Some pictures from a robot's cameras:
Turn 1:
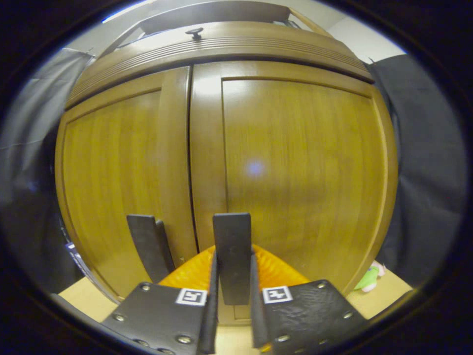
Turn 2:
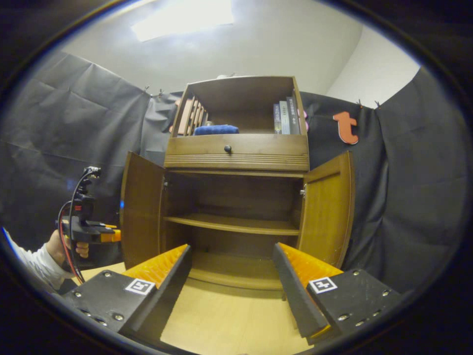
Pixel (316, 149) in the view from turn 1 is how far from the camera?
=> ~15.7 cm
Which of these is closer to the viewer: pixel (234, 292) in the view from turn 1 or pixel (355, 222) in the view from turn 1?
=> pixel (234, 292) in the view from turn 1
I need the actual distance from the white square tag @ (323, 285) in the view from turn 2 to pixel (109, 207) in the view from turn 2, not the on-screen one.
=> ~115.5 cm
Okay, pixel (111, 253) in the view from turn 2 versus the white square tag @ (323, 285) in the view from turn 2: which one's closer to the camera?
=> the white square tag @ (323, 285) in the view from turn 2
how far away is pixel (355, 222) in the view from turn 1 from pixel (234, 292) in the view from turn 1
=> ~18.5 cm
